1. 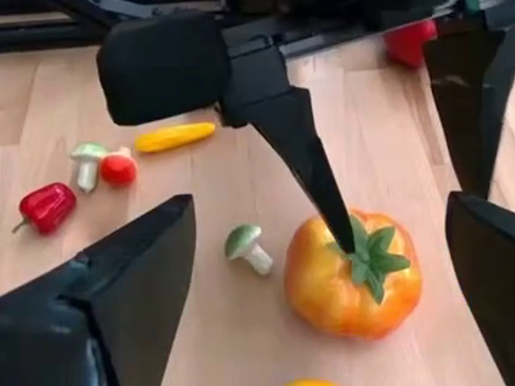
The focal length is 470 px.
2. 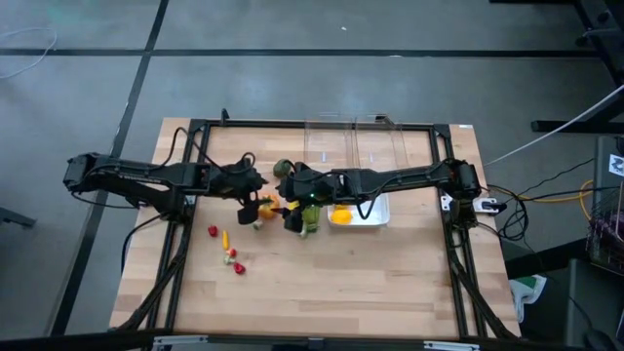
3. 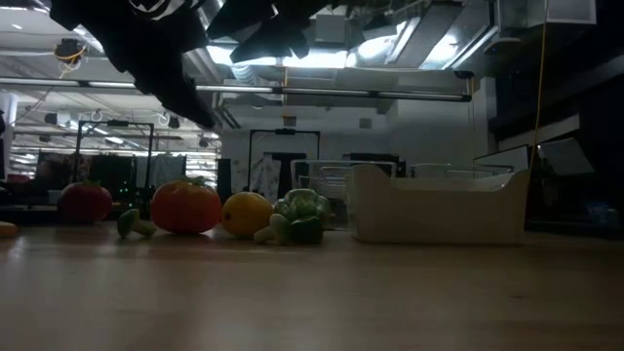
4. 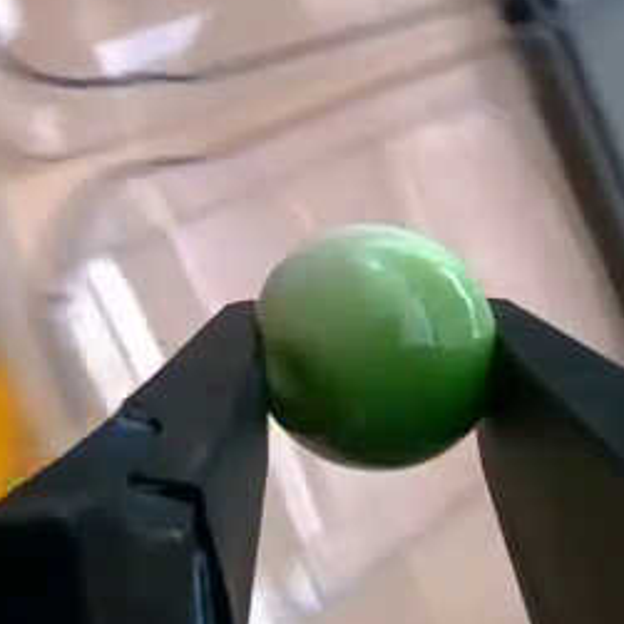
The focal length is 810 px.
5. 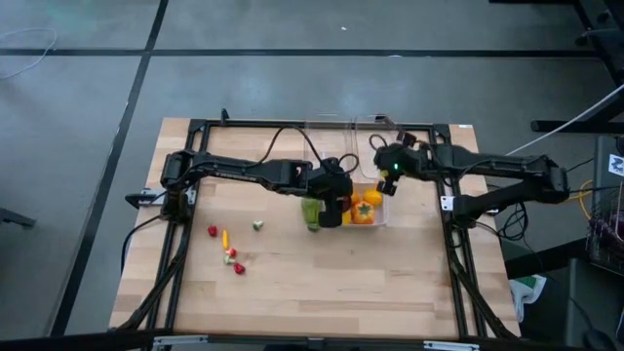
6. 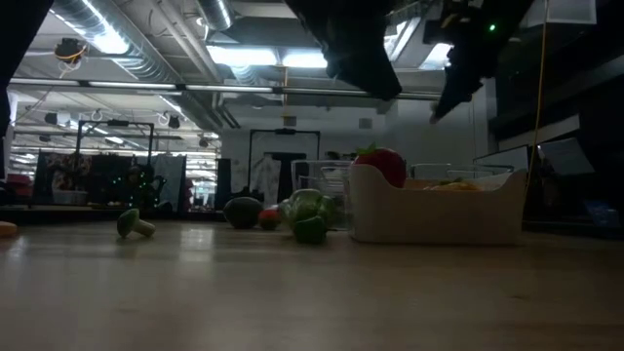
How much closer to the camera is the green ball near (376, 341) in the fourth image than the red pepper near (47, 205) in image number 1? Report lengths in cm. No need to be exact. 23cm
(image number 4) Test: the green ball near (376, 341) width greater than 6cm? No
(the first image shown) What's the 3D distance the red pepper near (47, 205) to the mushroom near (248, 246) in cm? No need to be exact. 14cm
